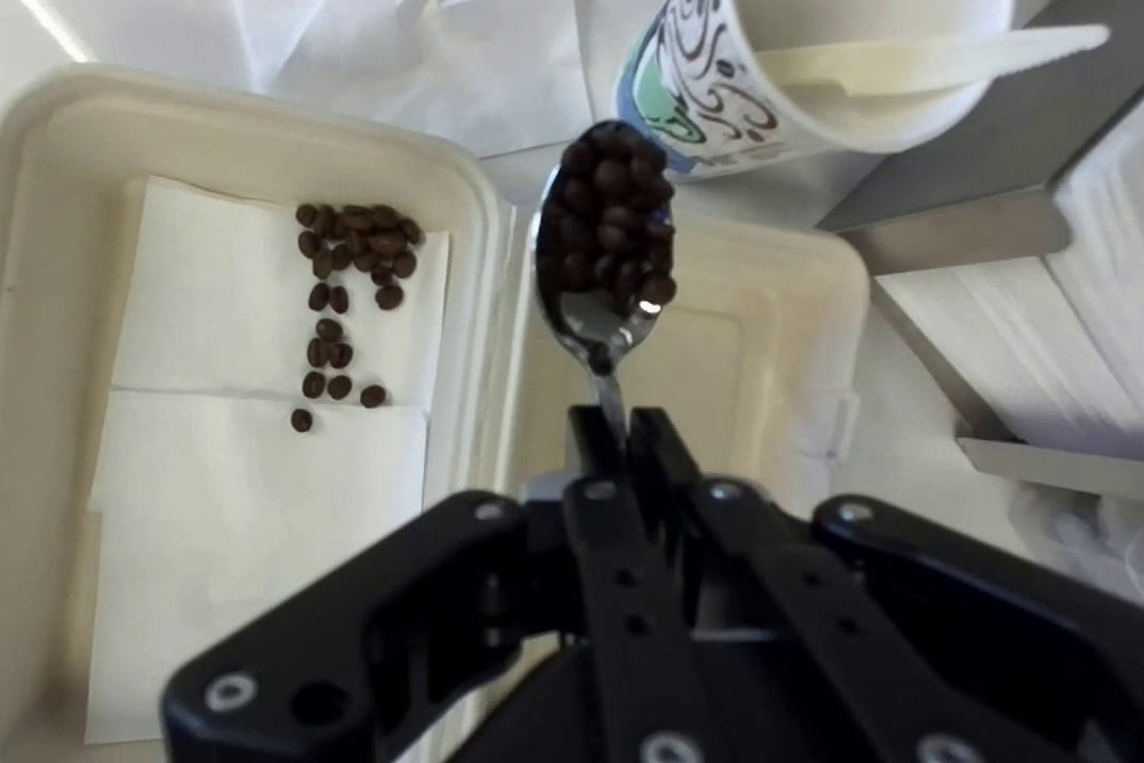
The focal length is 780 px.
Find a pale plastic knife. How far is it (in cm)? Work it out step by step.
Location: (905, 66)
Edges: (932, 38), (936, 90)
Size in the image = √((936 - 932)² + (90 - 38)²) = 52 px
Real size ≈ 1.6 cm
Depth = focal length × real size / size in the image = 780 × 1.6 / 52 = 24.0 cm
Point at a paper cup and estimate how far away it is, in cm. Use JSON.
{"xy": [697, 95], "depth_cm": 23.9}
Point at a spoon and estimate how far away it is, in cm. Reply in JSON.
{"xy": [602, 327], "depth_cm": 17.3}
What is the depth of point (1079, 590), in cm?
10.2
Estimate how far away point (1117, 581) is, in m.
0.34
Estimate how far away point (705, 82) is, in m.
0.23
